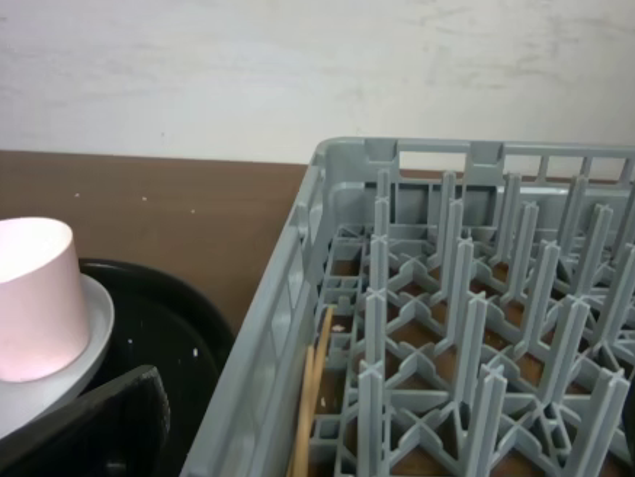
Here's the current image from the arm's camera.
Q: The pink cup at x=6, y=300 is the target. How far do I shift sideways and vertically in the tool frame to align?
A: 0.209 m to the left and 0.075 m down
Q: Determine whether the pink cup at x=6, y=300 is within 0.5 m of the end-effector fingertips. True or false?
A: true
